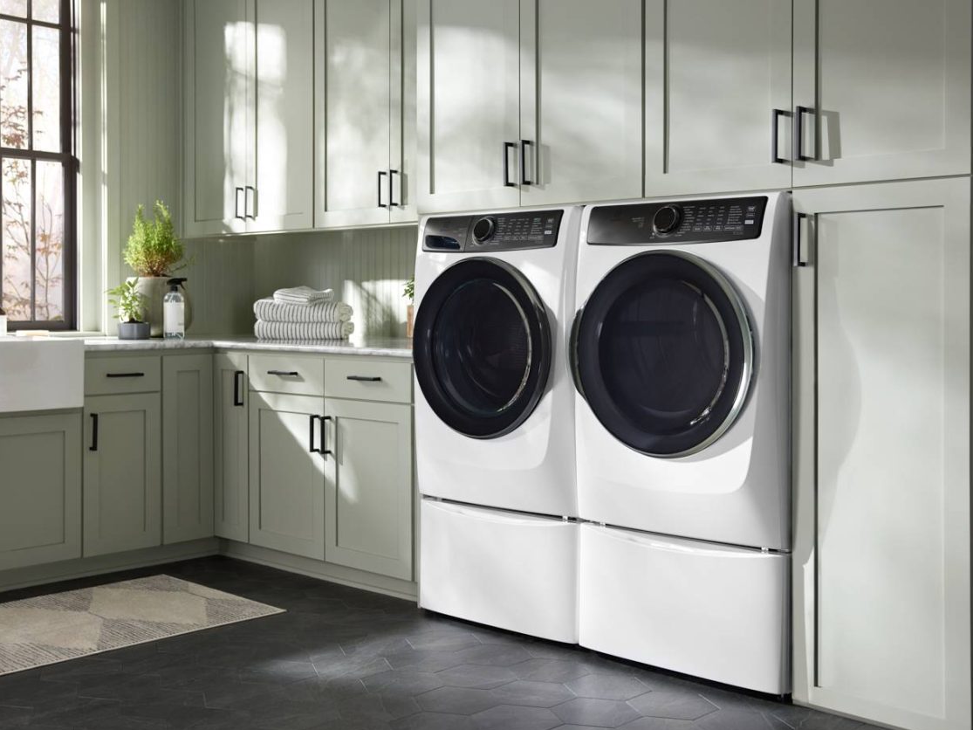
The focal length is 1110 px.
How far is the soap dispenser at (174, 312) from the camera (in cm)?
454.7
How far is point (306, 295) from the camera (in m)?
4.520
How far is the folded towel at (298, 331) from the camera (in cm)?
447.7
